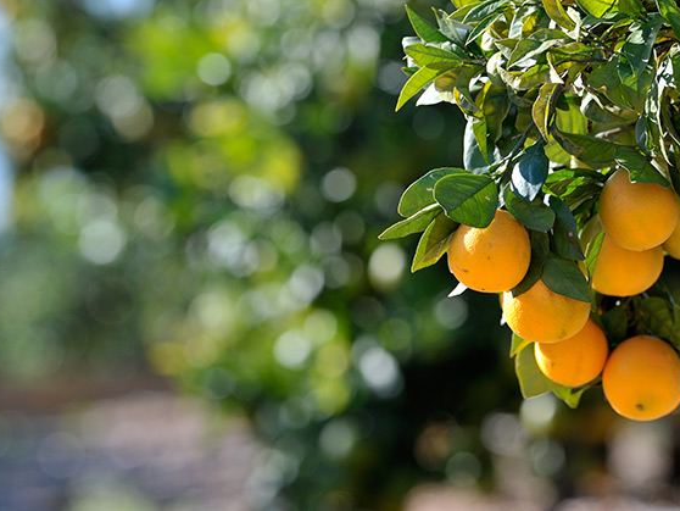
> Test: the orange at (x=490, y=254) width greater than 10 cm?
no
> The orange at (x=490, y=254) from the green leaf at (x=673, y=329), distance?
28 cm
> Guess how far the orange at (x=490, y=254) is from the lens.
115 cm
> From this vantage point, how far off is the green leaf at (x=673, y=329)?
132 cm
